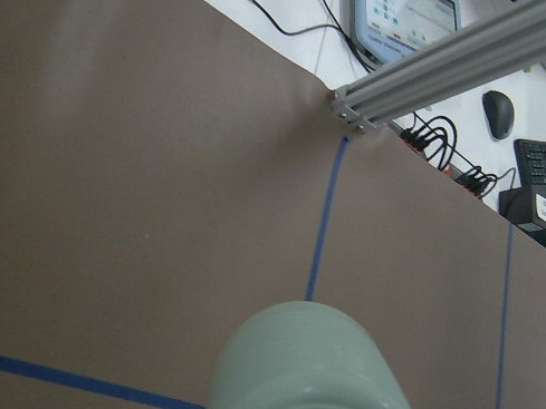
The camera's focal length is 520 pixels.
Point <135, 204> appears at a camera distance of 463 mm.
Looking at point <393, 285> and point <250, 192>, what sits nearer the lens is point <250, 192>.
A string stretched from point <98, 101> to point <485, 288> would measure 590 mm.
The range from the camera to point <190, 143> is 509 mm.
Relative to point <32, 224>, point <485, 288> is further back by 347 mm.
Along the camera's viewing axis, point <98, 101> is 461 mm out.
